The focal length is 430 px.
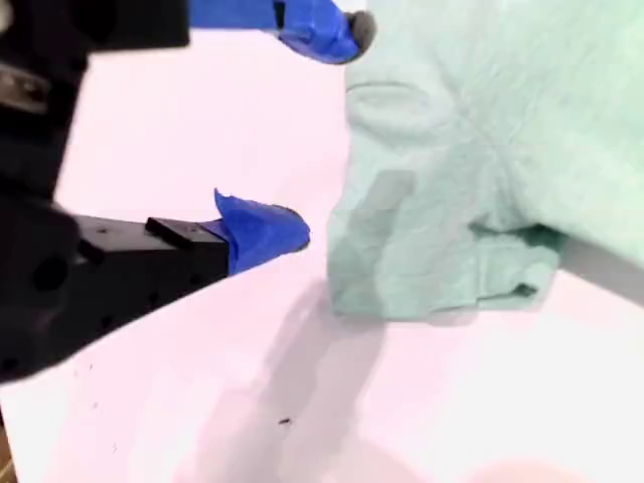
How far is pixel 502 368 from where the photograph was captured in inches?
5.46

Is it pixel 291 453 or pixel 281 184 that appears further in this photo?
pixel 281 184

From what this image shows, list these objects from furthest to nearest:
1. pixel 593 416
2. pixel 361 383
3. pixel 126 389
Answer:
pixel 126 389
pixel 361 383
pixel 593 416

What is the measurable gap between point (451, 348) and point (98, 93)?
61.6cm

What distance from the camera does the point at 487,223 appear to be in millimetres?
164

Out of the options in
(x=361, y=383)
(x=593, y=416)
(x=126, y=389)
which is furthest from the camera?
(x=126, y=389)

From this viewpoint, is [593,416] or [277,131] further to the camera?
[277,131]

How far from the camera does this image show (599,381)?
122 millimetres

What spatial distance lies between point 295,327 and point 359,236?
5.5cm

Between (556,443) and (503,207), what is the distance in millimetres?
83

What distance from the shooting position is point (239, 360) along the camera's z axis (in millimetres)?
209

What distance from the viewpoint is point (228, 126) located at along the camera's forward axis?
1.180ft

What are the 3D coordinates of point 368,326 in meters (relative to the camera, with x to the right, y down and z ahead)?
(0.010, 0.042, 0.176)

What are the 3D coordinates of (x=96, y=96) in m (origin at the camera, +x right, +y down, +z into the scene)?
(-0.328, -0.199, 0.585)

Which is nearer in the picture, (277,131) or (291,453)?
(291,453)

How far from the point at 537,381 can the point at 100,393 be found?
252 millimetres

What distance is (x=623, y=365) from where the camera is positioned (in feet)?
0.398

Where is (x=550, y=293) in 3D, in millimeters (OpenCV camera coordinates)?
(67, 21, 142)

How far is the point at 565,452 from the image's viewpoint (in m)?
0.119

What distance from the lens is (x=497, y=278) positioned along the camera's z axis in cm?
15.4

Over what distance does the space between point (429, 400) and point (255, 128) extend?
254 millimetres

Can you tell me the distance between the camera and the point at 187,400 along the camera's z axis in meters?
0.218
